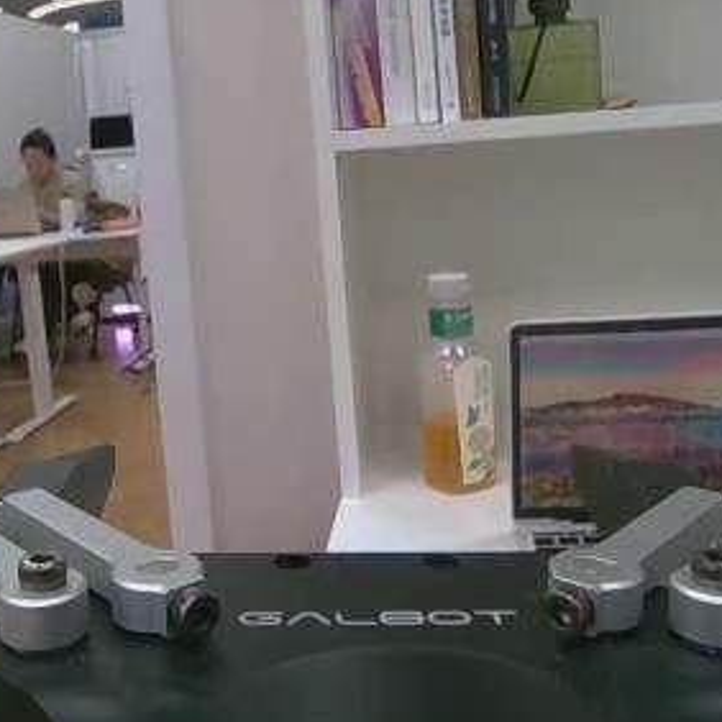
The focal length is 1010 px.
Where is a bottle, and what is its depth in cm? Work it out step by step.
Location: (457, 380)
Endpoints: (459, 275), (459, 492)
Apparent size = 492 - 275 = 217 px
Real size ≈ 20.3 cm
Depth = focal length * real size / apparent size = 1010 * 20.3 / 217 = 94.5 cm
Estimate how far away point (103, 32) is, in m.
6.01
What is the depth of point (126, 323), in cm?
550.2
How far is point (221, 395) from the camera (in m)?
1.23
